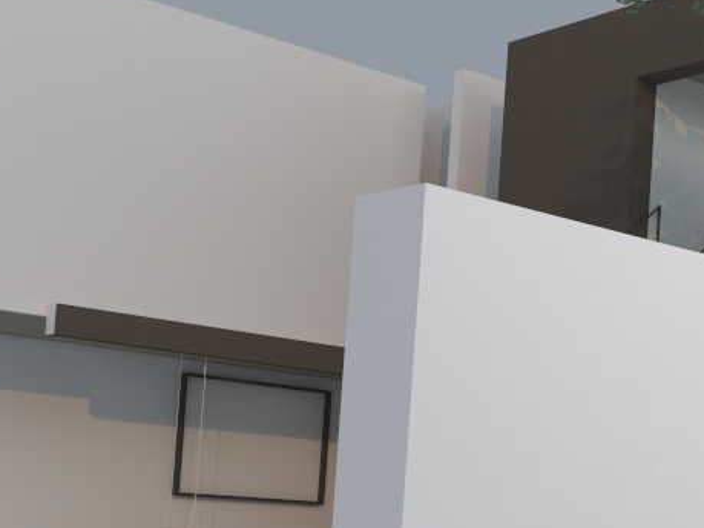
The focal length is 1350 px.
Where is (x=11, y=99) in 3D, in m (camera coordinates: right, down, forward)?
(-3.28, -1.58, 13.14)

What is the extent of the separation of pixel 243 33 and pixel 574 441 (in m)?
9.31

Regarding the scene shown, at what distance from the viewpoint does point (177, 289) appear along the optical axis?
46.3 ft

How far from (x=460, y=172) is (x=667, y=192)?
280cm

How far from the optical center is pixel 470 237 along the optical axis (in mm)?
6226

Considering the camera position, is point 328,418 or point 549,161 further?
point 328,418

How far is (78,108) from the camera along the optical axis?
1359 cm

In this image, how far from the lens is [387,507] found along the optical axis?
5.92m

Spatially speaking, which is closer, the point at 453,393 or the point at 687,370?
the point at 453,393

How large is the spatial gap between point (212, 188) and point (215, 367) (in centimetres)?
190

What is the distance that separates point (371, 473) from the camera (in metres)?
6.04

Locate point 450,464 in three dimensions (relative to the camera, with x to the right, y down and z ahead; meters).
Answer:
(0.44, 0.89, 6.04)

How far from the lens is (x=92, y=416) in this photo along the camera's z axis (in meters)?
13.4

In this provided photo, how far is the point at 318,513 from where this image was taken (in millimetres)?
15028

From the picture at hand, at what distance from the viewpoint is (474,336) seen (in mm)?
6196

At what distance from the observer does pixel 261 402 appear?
1465 cm

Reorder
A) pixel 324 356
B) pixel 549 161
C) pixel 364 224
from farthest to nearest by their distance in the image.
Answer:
pixel 549 161 → pixel 324 356 → pixel 364 224

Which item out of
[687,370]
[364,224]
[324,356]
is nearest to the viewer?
[364,224]

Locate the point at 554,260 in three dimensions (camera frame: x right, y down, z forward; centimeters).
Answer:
(96, -1, 657)

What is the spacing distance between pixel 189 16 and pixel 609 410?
29.4ft

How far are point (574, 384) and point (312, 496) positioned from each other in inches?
345

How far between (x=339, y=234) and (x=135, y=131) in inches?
110

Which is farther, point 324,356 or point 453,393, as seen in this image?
point 324,356
